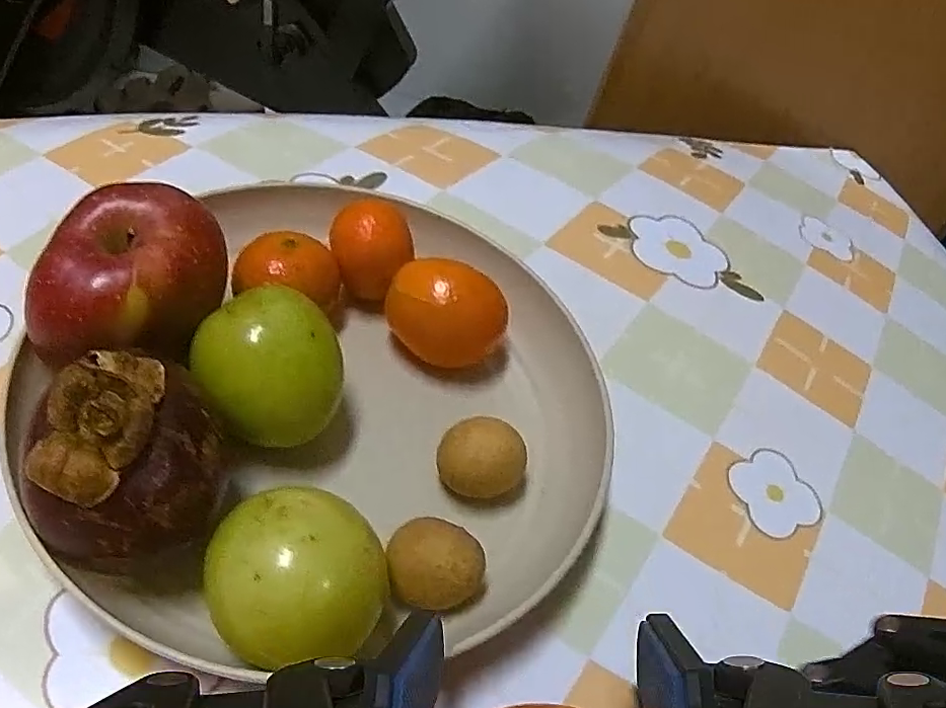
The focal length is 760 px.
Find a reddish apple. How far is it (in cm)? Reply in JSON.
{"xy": [131, 269], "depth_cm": 17.1}
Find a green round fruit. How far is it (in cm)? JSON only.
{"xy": [266, 357], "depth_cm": 18.3}
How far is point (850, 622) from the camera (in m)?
0.24
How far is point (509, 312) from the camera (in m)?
0.24
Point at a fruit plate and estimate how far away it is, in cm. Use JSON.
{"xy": [541, 384], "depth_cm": 24.9}
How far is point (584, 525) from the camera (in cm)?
20.4
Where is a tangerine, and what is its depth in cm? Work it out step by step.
Pixel: (446, 311)
Opposite edges: (392, 286), (501, 341)
Size in pixels = √((501 - 392)² + (341 - 286)²) = 122 px
Actual size ≈ 3.8 cm
Distance from the camera = focal length · actual size / size in pixels = 760 · 3.8 / 122 = 23.7 cm
